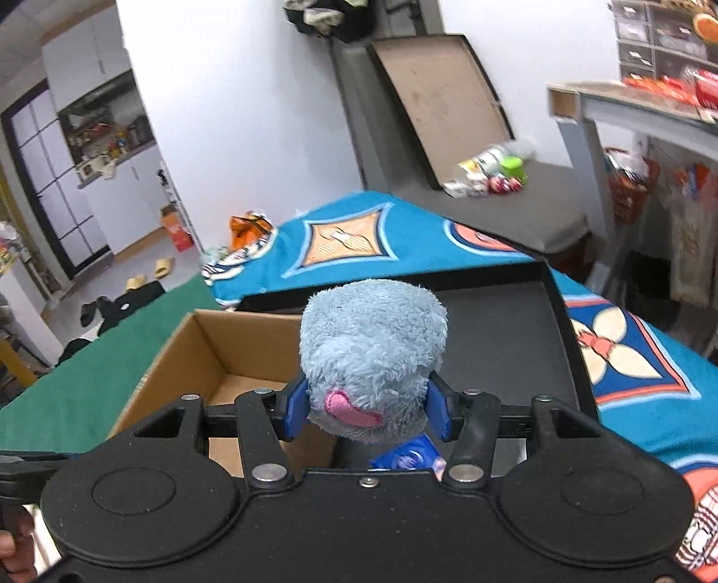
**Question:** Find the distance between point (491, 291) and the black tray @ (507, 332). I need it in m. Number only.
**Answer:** 0.062

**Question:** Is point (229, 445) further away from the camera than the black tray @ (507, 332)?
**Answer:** No

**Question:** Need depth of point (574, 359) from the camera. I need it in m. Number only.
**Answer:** 0.259

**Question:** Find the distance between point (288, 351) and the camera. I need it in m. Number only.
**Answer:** 0.289

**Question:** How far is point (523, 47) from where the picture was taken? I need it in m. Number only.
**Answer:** 0.605

